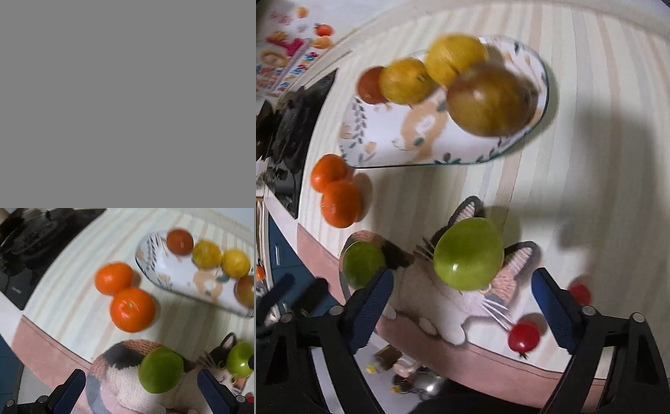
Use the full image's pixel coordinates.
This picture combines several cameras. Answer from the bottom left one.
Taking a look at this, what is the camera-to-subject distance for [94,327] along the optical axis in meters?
0.22

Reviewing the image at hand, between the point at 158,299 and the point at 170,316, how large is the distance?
36 mm

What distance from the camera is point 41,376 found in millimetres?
205

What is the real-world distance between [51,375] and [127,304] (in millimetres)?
188

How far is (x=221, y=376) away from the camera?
0.17 metres

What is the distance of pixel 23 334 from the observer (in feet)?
0.79

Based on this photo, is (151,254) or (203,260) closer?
(203,260)

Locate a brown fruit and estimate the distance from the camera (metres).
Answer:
[250,291], 0.152 metres

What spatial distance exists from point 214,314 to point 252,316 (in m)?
0.08

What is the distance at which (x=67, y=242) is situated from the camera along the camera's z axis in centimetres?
31.9

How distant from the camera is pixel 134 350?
7.91 inches

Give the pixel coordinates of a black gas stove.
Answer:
(28, 237)

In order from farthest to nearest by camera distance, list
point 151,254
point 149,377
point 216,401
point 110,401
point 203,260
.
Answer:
1. point 151,254
2. point 203,260
3. point 110,401
4. point 149,377
5. point 216,401

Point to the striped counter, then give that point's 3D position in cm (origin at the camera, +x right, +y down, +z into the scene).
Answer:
[86,251], at (-9.7, -14.1, 29.3)

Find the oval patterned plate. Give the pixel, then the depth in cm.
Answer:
[158,265], 24.3 cm

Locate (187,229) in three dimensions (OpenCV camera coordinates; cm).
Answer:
(15.0, -22.6, 29.2)

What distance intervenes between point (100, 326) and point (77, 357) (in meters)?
0.07

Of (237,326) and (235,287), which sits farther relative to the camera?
(235,287)

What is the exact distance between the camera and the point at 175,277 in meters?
0.23

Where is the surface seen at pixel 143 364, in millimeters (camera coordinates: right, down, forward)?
(19, 64, 155)

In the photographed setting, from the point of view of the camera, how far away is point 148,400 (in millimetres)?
170
